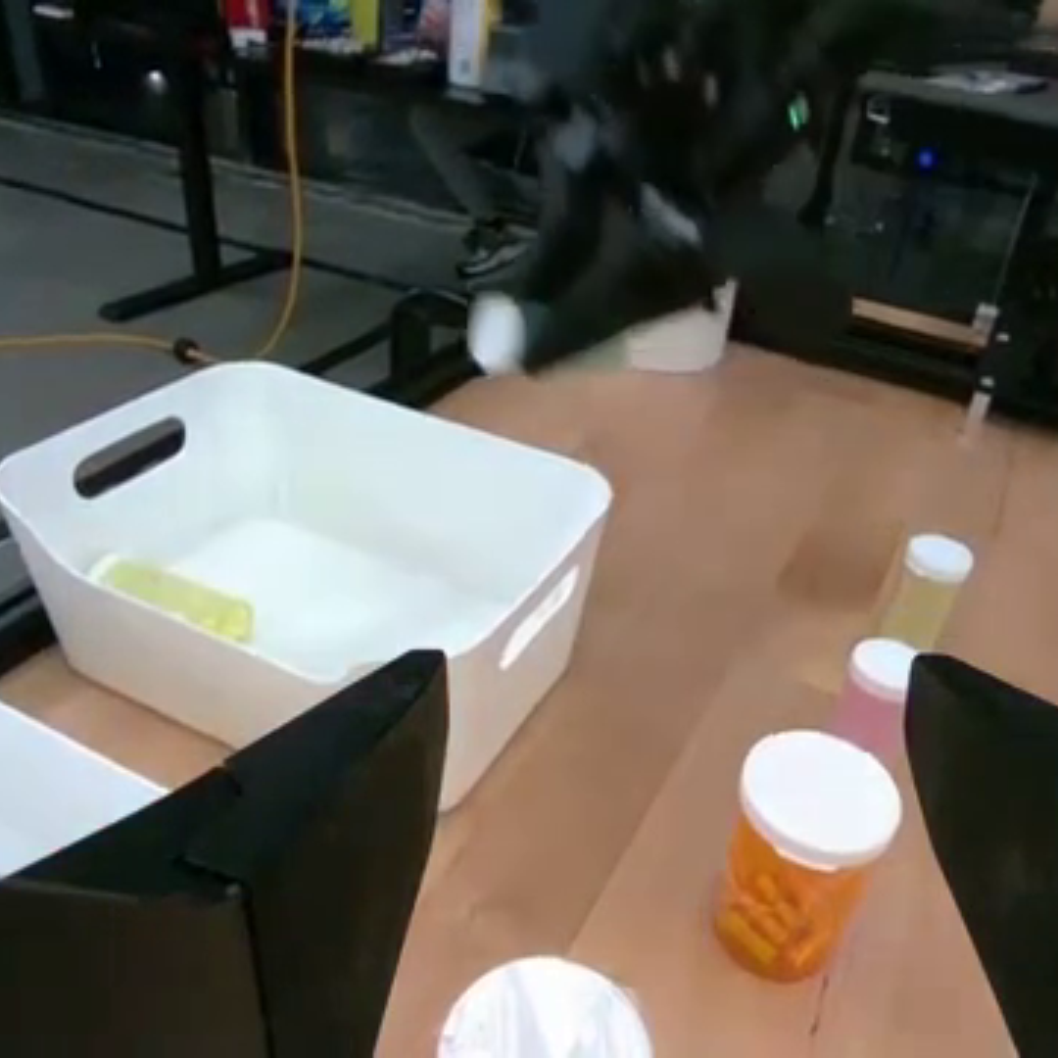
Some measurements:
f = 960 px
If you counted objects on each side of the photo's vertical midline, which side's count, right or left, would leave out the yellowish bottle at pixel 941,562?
Left.
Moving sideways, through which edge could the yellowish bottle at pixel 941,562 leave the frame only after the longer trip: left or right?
Left.
